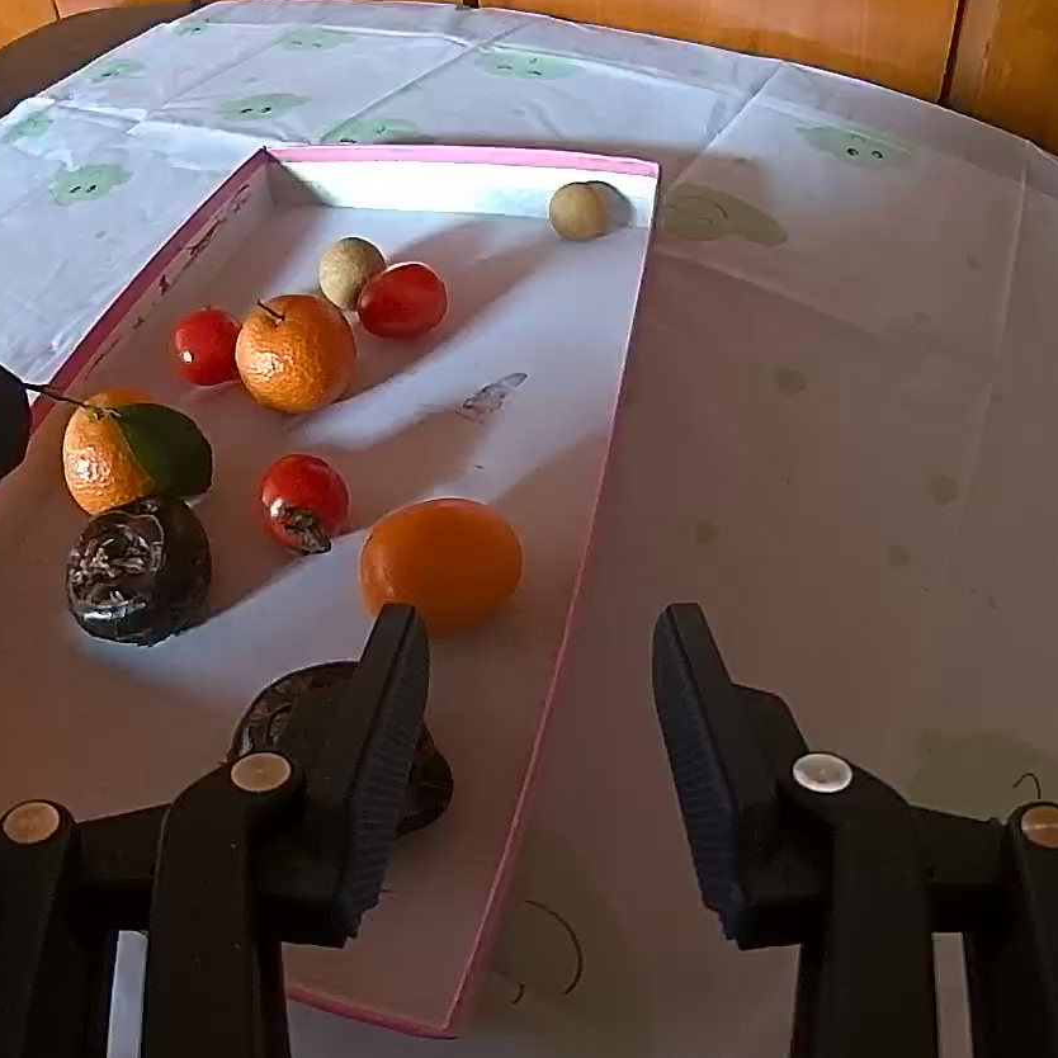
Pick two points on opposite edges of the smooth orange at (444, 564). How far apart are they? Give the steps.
Real span ≈ 3.8 cm
Edges: (367, 534), (514, 593)
Apparent span = √((514 - 367)² + (593 - 534)²) = 158 px
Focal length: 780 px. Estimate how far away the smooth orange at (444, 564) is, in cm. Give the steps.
Distance from the camera = focal length × real span / apparent span = 780 × 3.8 / 158 = 18.8 cm
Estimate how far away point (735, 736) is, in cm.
8.3
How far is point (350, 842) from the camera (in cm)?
7.0
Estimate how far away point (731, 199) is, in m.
0.339
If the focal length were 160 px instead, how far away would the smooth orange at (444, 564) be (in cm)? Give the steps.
Distance from the camera = focal length × real span / apparent span = 160 × 3.8 / 158 = 3.8 cm
